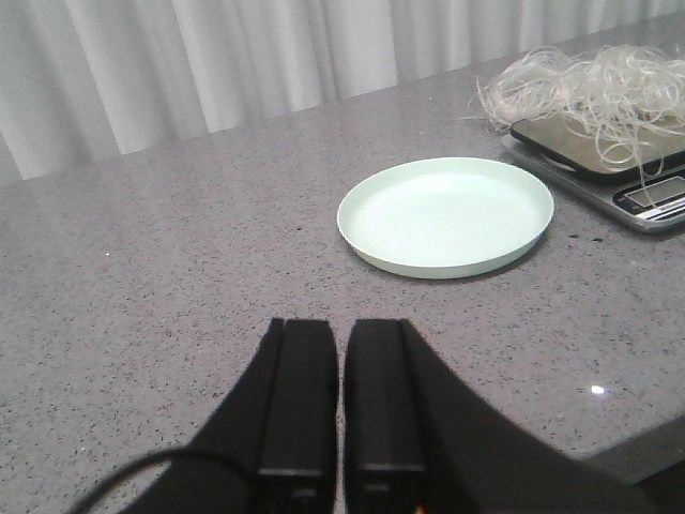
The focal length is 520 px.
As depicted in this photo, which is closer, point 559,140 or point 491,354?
point 491,354

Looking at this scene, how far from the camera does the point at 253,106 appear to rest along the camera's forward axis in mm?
805

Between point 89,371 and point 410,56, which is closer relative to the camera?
point 89,371

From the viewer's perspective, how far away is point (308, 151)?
2.185ft

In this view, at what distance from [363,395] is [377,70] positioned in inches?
31.08

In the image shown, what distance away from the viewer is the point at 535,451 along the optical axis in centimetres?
6.9

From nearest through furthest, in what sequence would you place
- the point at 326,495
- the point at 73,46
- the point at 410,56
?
the point at 326,495 → the point at 73,46 → the point at 410,56

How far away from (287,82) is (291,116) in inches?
2.10

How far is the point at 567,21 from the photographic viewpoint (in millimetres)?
898

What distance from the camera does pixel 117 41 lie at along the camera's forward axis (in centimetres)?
70.1

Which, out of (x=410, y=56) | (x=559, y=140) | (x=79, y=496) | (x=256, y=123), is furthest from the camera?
(x=410, y=56)

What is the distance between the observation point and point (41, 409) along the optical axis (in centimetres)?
35.7

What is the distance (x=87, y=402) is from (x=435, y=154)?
421 millimetres

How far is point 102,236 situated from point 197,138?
261 millimetres

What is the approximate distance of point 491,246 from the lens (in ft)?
1.395

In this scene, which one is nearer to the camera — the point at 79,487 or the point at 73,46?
the point at 79,487

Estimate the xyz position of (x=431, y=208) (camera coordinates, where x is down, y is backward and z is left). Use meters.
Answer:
(-0.023, -0.493, -0.083)

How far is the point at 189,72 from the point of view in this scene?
0.751 meters

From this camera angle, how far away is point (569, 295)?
0.371m

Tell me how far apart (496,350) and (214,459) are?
295 millimetres

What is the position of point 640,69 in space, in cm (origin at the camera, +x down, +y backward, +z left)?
(-14.9, -48.1, -27.0)

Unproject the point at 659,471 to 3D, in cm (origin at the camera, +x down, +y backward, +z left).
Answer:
(13.1, -29.1, -17.4)

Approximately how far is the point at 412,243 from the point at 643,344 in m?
0.186
